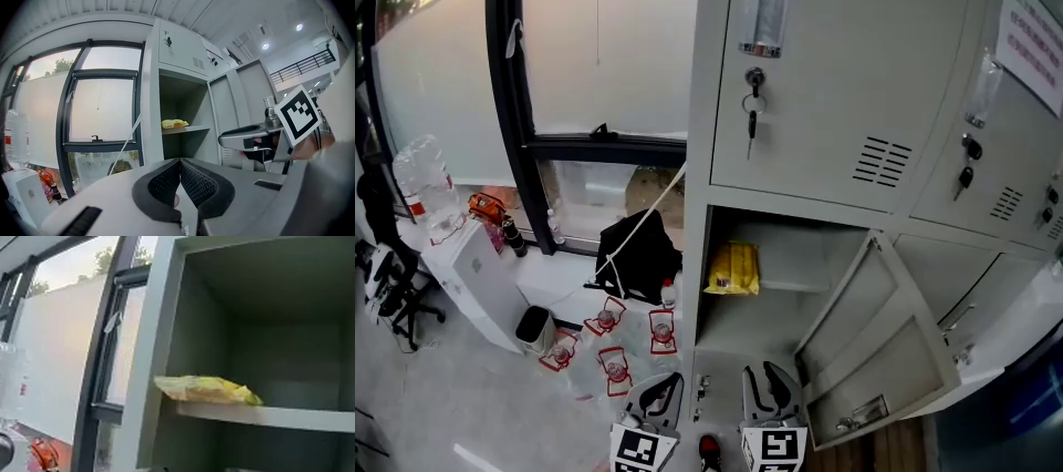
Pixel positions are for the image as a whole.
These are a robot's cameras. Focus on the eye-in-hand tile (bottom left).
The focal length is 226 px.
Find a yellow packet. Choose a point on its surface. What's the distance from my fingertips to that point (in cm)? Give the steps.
Where the fingertips would meet: at (185, 458), depth ≈ 10.7 cm
Yellow packet: at (208, 390), depth ≈ 23.6 cm
Forward = object depth − fingertip depth = 23.6 − 10.7 = 12.9 cm
Right of the fingertips ≈ 1.6 cm
Down from the fingertips ≈ -1.3 cm
Total distance = √(forward² + right² + down²) = √(12.9² + 1.6² + (-1.3)²) = 13.1 cm
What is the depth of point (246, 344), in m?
0.630
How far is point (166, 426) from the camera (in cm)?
32.0
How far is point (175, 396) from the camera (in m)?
0.243
